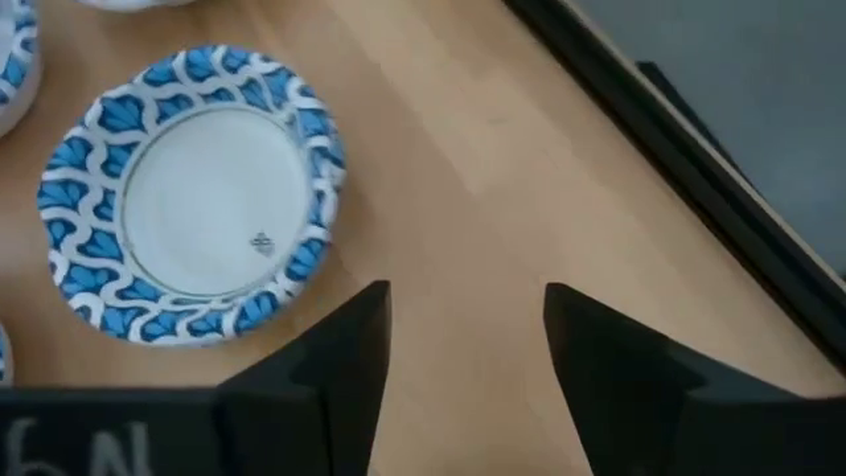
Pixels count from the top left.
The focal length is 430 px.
### is the top bowl at (192, 179) thinner than 0.23 meters across
(yes/no)
yes

### Please report the distance between the lens and the top bowl at (192, 179). (in m) A rough figure will do.
0.28 meters

